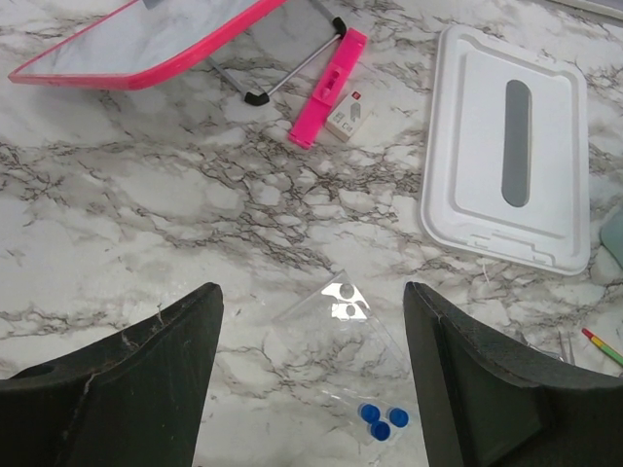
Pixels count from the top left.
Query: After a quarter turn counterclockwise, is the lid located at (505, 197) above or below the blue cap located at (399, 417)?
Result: Above.
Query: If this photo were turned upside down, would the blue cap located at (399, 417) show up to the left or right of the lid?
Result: Right.
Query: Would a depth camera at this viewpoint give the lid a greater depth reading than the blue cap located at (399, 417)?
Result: Yes.
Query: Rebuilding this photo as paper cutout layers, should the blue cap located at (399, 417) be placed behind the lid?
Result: No.
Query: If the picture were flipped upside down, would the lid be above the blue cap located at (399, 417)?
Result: No.
